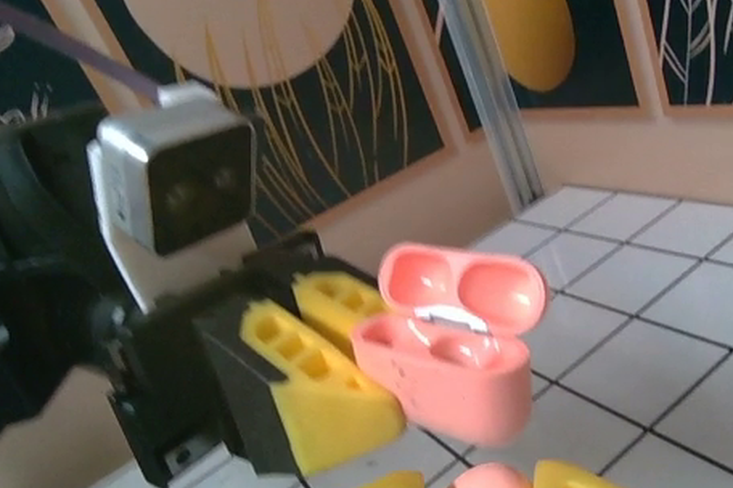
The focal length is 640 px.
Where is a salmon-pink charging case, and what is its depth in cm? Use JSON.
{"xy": [447, 352], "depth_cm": 18.5}
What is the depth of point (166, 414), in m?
0.216
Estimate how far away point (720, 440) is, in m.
0.411
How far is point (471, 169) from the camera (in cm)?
89.7
